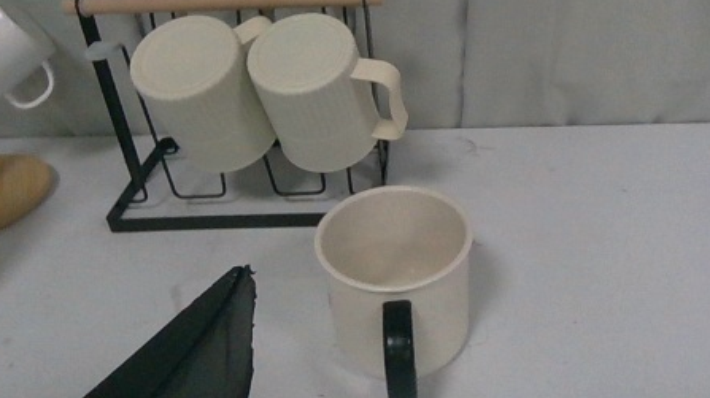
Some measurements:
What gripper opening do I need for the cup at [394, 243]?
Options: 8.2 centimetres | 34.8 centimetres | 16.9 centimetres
8.2 centimetres
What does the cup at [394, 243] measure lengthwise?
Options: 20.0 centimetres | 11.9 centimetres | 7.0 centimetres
11.9 centimetres
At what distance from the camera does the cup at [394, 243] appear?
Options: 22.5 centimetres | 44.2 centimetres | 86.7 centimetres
44.2 centimetres
